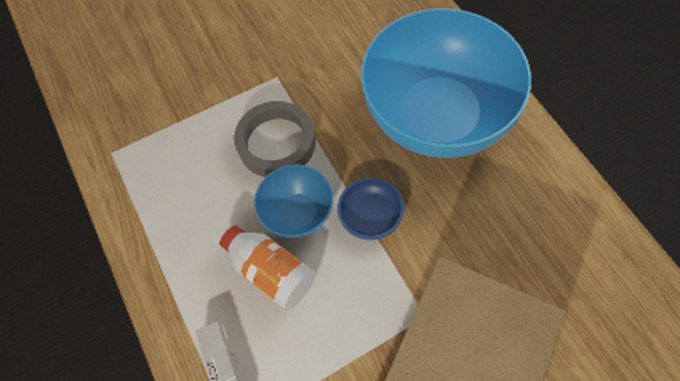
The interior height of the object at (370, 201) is 16 millimeters.
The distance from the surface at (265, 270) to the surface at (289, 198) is 117 millimeters.
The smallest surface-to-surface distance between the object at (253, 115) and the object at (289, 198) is 11 millimeters.
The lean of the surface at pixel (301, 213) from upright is 90 degrees.
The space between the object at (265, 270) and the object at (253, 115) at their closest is 80 millimeters.
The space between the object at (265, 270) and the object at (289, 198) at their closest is 6 millimeters.
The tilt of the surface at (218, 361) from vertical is 89 degrees.
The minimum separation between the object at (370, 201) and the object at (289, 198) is 9 millimeters.
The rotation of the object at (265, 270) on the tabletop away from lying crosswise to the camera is 39 degrees.
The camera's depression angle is 64 degrees.
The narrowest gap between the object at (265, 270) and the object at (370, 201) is 63 millimeters.
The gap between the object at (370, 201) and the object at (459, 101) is 47 millimeters.
